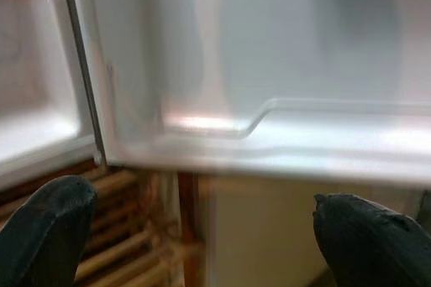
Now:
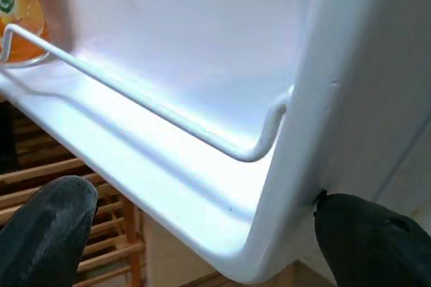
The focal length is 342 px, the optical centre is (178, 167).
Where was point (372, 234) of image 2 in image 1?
on the gripper
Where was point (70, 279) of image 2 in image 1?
on the gripper
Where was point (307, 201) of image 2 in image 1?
on the gripper
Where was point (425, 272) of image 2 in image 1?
on the gripper
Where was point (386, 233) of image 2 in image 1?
on the gripper
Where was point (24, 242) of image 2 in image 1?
on the gripper
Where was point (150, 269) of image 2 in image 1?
out of view
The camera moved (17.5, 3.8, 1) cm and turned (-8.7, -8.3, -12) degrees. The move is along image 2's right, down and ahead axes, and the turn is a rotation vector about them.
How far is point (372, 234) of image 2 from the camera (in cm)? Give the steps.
Same point in image 1: it moves with the camera, so can't triangulate
Depth ~ 7.3 cm
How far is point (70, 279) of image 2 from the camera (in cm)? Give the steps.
Same point in image 1: it moves with the camera, so can't triangulate
Depth ~ 8.4 cm
